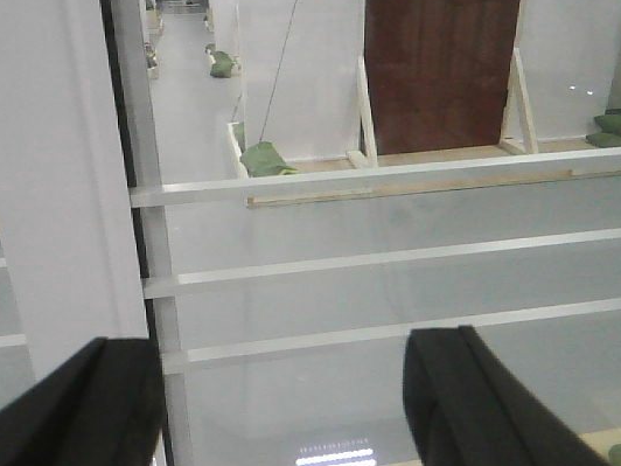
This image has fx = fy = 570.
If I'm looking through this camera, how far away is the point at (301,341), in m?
approx. 0.408 meters
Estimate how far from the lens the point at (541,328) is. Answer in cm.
approx. 44.7 centimeters
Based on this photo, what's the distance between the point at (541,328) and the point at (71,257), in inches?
approx. 13.4 inches
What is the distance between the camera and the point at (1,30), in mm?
approx. 283 millimeters
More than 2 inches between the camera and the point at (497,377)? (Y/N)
Y
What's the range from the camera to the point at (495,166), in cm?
approx. 42.3 centimeters
